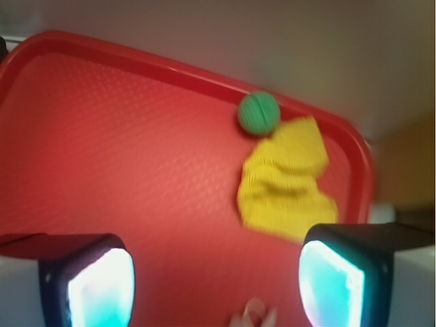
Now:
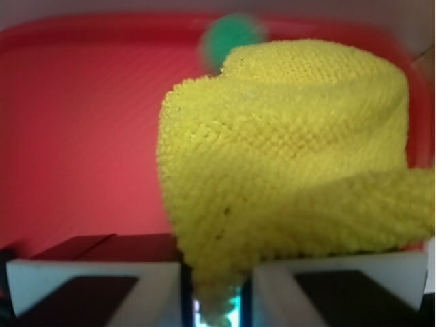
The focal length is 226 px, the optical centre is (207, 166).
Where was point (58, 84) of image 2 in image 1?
[103, 99]
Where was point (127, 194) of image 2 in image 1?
[151, 200]
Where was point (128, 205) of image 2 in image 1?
[151, 210]
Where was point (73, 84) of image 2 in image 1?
[117, 102]
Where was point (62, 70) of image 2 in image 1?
[108, 88]
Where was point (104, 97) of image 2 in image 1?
[144, 119]
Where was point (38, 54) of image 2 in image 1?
[86, 68]
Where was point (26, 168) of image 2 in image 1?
[55, 165]
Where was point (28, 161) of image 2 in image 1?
[59, 159]
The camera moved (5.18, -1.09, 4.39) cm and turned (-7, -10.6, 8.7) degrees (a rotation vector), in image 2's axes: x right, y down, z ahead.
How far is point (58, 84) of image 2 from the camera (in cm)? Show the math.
Same point in image 1: (103, 99)
Lens distortion: too large to triangulate
Estimated depth: about 17.8 cm
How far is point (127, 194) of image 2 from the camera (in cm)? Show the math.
Same point in image 1: (151, 200)
Lens distortion: small
Without the rotation = (151, 200) rotated by (7, 10.6, -8.7) degrees = (198, 176)
Disparity in x = 198 - 127 = 71 px
Pixels from centre = 198 - 207 = -9 px
Depth = (focal length * move right - pixels from centre * move ahead) / disparity = (226 * 5.18 - (-9) * 4.39) / 71 = (1170.68 - (-39.51)) / 71 = 1210.19 / 71 = 17.0 cm
